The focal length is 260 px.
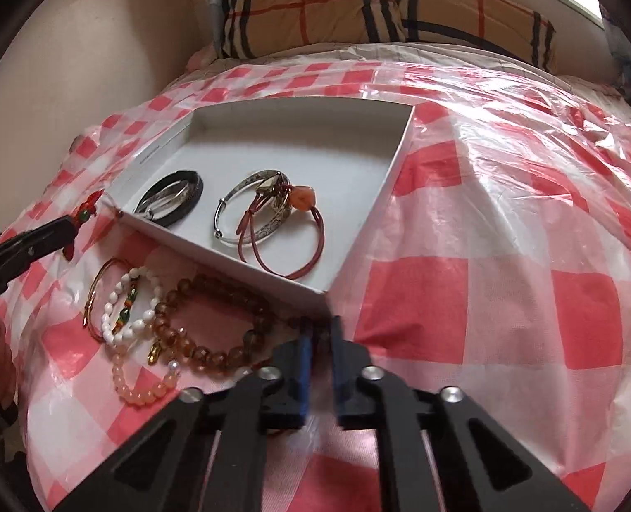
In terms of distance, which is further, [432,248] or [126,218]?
[126,218]

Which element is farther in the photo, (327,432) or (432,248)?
(432,248)

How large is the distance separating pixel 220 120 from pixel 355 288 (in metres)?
0.284

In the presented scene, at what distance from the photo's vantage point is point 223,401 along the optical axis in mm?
68

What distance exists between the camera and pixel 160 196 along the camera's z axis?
224 mm

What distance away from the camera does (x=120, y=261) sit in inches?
7.11

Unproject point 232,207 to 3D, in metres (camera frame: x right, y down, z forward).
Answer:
(-0.065, -0.038, 0.190)

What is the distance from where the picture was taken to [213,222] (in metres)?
0.186

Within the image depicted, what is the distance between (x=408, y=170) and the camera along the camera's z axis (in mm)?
174

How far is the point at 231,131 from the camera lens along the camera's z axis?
27.6 cm

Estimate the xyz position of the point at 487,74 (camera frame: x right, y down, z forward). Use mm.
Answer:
(358, -387, 337)

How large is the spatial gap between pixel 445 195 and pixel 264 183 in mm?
132

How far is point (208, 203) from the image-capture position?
7.90 inches

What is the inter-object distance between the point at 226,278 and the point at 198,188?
0.347 feet

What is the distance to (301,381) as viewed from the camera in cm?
7.6

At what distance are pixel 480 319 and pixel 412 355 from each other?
3.6 centimetres

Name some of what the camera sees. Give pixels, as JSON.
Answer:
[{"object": "pale pink bead strand", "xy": [134, 395]}]

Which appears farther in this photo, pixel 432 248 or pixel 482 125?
pixel 482 125
